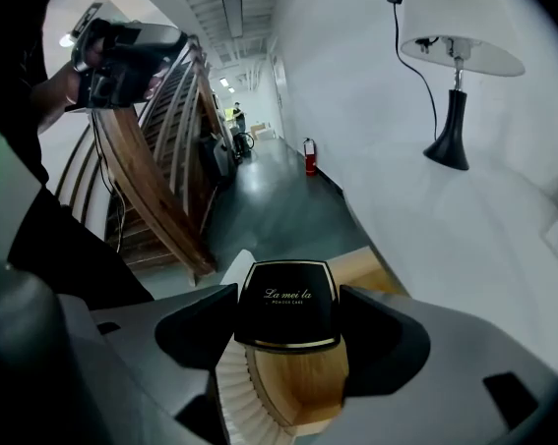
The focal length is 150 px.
Can you tell how far pixel column 231, row 141 is from the camera? Use inches. Leave out the unit.
105.7
Of pixel column 324, row 245 and pixel column 325, row 132, is the latter farther from the camera?
yes
From where the camera sits, does pixel column 227, row 142 lie nearer than pixel column 249, row 245?
no
